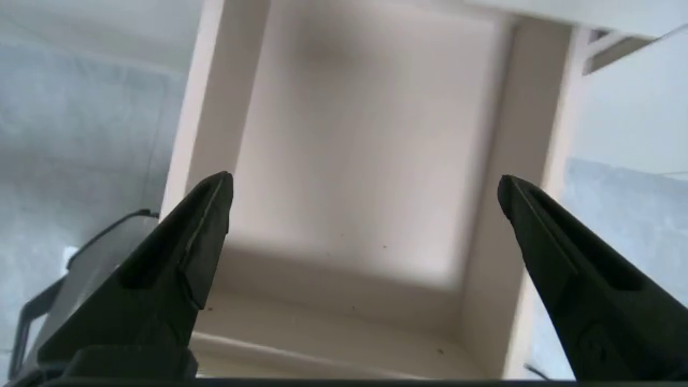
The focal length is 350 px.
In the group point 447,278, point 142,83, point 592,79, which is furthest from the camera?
point 142,83

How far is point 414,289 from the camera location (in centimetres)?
45.6

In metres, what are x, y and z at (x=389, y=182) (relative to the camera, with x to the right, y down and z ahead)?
(0.062, -0.014, 0.450)

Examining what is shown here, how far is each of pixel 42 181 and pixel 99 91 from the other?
25.1 cm

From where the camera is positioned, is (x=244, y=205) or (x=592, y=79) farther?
(x=244, y=205)

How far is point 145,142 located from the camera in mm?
801

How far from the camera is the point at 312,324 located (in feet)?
1.36

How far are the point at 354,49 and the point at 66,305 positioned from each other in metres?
0.62

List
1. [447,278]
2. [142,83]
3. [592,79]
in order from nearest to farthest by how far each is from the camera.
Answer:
[592,79], [447,278], [142,83]

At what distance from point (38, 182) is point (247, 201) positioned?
0.69 m

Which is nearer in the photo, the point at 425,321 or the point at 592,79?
the point at 592,79

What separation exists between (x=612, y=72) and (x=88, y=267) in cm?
77.7

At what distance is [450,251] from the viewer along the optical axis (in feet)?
1.48

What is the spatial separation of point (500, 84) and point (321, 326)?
356 millimetres

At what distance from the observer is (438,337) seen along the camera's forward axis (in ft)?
1.46

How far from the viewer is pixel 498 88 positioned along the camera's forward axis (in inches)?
16.44

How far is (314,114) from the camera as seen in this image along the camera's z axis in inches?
17.54

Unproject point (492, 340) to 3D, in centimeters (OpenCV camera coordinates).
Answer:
(16.1, 15.7, 37.1)

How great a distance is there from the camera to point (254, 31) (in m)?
0.41

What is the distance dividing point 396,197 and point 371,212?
0.04 metres

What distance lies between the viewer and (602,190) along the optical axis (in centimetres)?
75.7

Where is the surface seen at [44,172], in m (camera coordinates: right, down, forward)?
(-0.691, -0.048, 0.813)
